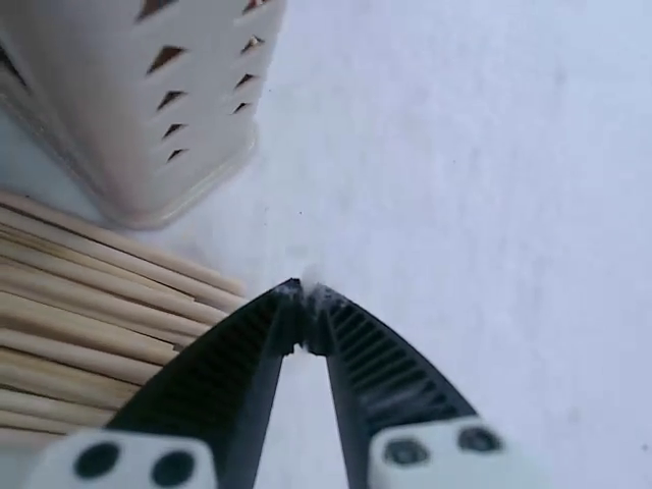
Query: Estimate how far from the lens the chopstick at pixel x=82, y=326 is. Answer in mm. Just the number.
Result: 162
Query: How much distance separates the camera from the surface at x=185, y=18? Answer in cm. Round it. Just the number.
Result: 10
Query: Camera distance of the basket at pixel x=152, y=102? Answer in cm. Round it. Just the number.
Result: 11
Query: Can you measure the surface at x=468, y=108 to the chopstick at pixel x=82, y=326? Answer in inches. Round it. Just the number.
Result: 8
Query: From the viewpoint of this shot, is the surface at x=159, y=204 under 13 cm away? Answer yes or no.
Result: No
